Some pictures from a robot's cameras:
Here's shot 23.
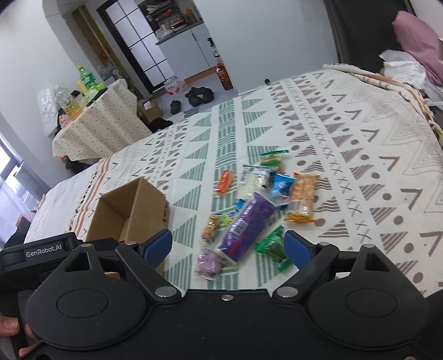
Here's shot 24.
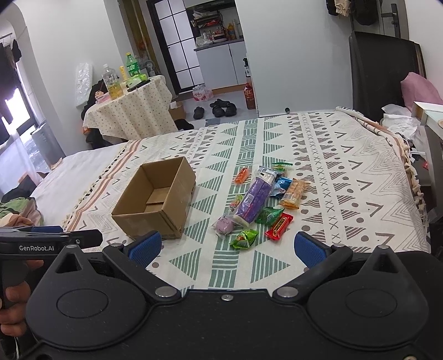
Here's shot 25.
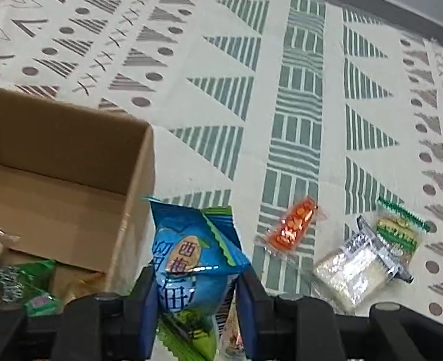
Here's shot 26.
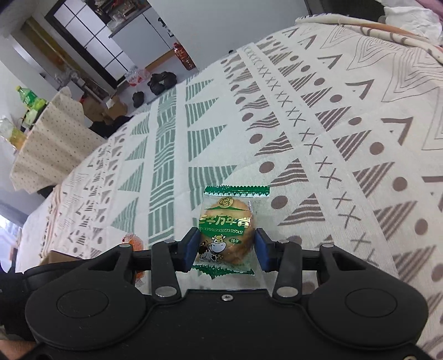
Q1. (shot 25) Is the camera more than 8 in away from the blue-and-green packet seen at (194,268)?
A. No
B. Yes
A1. A. No

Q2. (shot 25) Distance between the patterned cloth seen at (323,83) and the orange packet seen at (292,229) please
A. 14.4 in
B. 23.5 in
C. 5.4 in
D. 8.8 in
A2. D. 8.8 in

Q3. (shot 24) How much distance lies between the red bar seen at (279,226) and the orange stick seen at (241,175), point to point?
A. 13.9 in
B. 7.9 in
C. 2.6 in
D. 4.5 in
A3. B. 7.9 in

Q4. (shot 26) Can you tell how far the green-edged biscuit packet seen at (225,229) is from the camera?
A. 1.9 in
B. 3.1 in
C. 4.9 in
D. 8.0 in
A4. C. 4.9 in

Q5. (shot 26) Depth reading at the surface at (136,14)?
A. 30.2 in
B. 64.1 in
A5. B. 64.1 in

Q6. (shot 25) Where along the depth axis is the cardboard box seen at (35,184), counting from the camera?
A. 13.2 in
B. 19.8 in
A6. A. 13.2 in

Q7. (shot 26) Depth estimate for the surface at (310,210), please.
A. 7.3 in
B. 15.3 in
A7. A. 7.3 in

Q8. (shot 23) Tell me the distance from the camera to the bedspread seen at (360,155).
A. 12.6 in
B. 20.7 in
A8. A. 12.6 in

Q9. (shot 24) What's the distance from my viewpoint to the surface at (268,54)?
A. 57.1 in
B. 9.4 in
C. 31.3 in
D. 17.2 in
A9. A. 57.1 in

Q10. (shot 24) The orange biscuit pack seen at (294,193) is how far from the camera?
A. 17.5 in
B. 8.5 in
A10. A. 17.5 in

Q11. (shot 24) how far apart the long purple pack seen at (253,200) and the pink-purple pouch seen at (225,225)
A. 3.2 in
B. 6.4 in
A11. A. 3.2 in

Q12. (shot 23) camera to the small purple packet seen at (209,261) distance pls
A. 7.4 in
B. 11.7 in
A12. B. 11.7 in

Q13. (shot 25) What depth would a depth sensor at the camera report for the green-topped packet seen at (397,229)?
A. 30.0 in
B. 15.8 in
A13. B. 15.8 in

